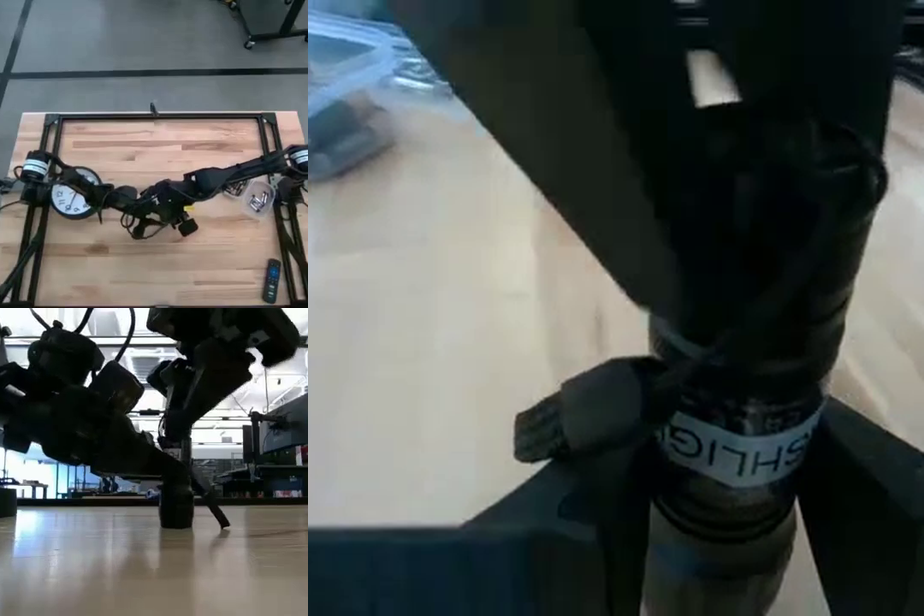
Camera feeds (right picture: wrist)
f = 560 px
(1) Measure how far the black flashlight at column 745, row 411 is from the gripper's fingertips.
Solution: 0.038 meters
